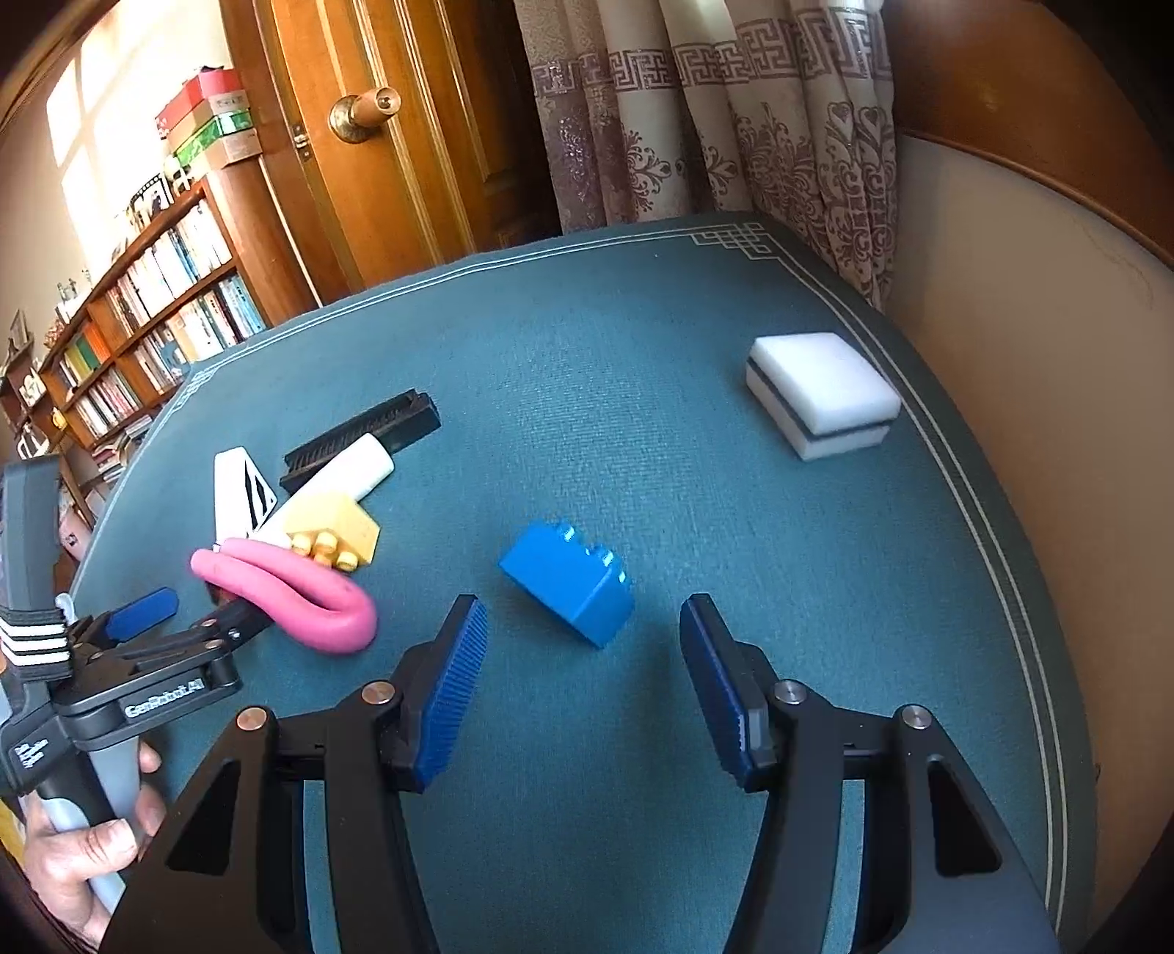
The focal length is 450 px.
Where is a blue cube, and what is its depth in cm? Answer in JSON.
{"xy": [580, 584], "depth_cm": 12.1}
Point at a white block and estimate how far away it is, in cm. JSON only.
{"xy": [829, 402], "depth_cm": 14.9}
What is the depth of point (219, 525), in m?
0.197
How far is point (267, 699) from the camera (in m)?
0.144
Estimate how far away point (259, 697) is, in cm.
14.5
